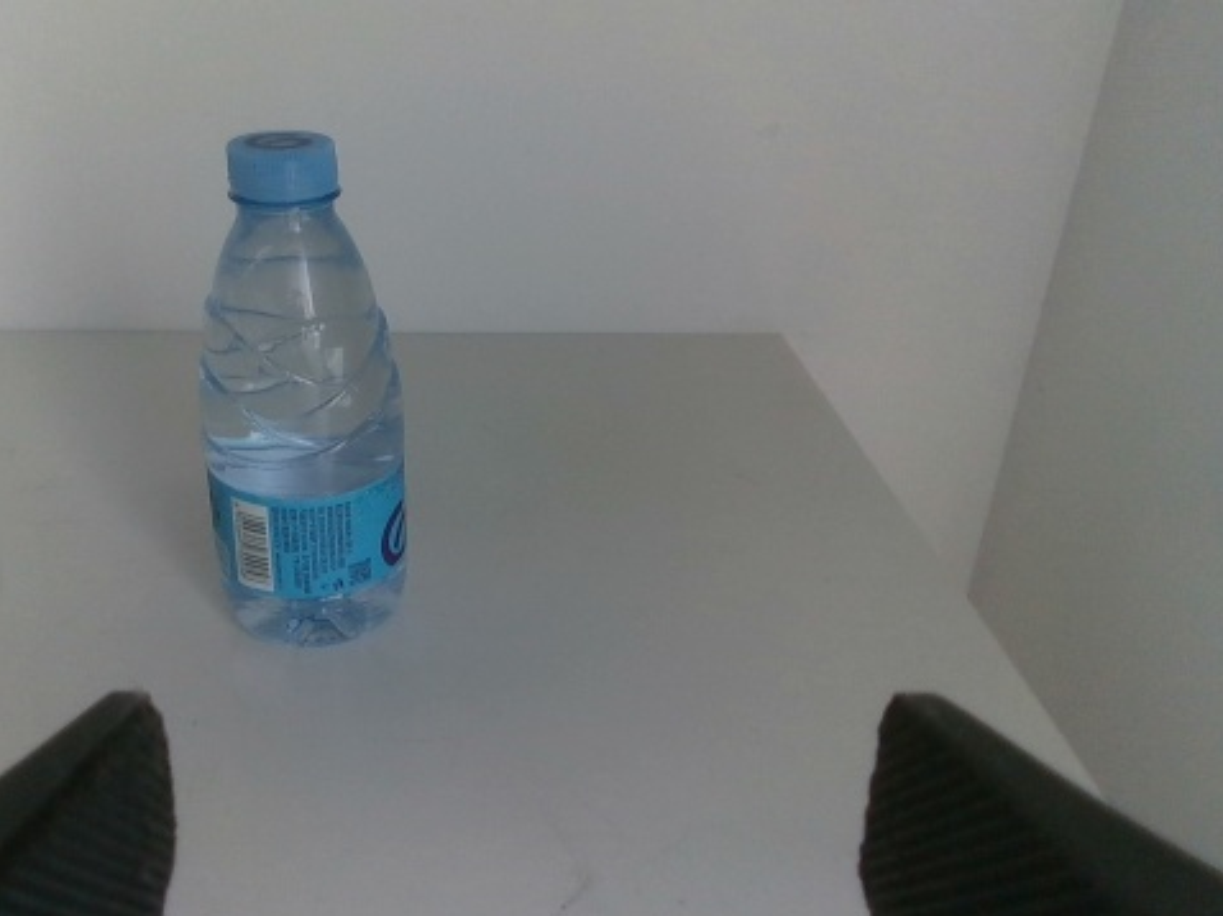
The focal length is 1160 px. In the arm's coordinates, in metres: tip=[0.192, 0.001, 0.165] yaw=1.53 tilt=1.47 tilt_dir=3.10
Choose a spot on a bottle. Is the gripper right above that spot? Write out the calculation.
Bottle: pixel (298, 369)
Going straight down, the gripper lands: below the picture
Gap right in the picture ≈ -0.057 m
Gap up in the picture ≈ 0.236 m
Picture right, in the arm's axes = (cos(yaw), sin(yaw)) = (cos(1.53), sin(1.53)) = (0.041, 0.999)
Picture up, in the arm's axes = (-sin(yaw), cos(yaw)) = (-0.999, 0.041)
Move = gap right × picture right + gap up × picture up = -0.057 × (0.041, 0.999) + 0.236 × (-0.999, 0.041) = (-0.238, -0.047) m
Target = tip + move = (0.192, 0.001) + (-0.238, -0.047) = (-0.046, -0.046) m
Distance to move = √((-0.238)² + (-0.047)²) = 0.243 m
Lined up (within 0.02 m)? 0.243 ≥ 0.02, so no
